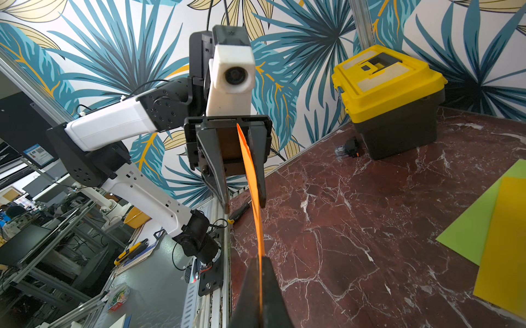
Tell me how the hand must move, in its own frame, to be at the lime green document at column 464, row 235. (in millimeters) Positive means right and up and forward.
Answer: 329, -143, 155
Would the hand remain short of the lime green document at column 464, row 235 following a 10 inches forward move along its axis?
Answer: no
